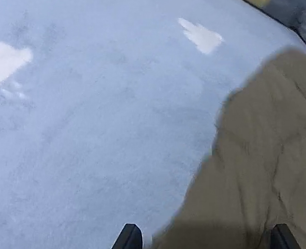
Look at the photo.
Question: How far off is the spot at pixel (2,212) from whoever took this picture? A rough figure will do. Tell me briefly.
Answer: 6 in or so.

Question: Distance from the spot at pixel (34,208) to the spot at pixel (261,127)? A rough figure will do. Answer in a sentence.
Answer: It comes to 7 in.

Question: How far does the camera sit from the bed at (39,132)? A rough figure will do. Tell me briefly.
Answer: About 8 in from the camera.

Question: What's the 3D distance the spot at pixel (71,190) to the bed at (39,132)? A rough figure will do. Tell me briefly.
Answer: About 2 in, straight-line.

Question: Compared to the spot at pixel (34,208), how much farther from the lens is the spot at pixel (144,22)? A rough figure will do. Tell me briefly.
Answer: 7 in, approximately.

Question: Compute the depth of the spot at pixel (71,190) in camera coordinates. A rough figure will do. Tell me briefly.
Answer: About 7 in.

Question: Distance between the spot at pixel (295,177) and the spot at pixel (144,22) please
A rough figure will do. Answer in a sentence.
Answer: That's roughly 11 in.

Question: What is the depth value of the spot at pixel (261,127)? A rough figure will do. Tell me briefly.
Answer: About 7 in.

